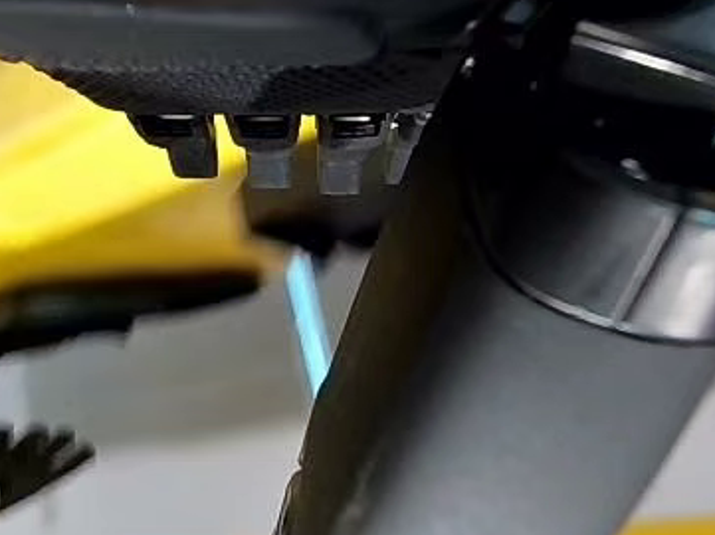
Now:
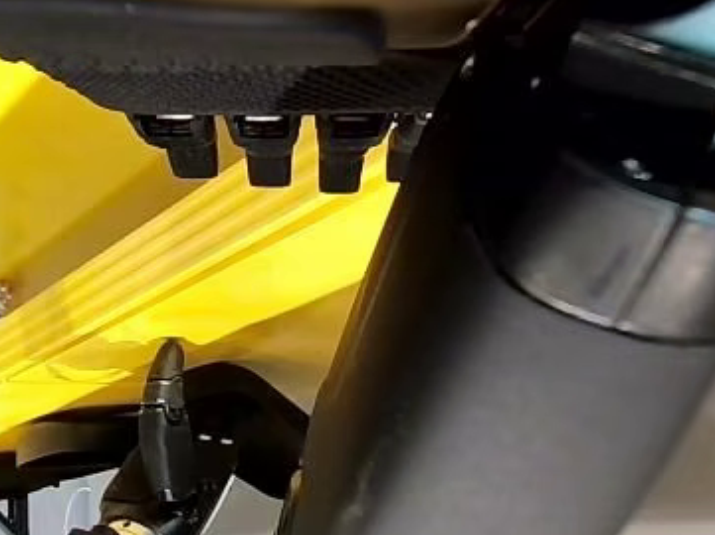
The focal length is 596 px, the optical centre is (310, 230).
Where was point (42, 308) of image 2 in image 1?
out of view
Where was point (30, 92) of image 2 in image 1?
out of view
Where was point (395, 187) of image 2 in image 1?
hidden
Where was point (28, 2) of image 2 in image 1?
on the gripper
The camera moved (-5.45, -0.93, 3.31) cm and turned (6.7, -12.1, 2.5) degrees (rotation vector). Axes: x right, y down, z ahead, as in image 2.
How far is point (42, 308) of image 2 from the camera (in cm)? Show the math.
In image 1: out of view, so can't triangulate
Depth by eye ≈ 42.8 cm
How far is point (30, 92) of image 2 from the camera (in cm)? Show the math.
In image 1: out of view, so can't triangulate
Depth by eye ≈ 68.0 cm
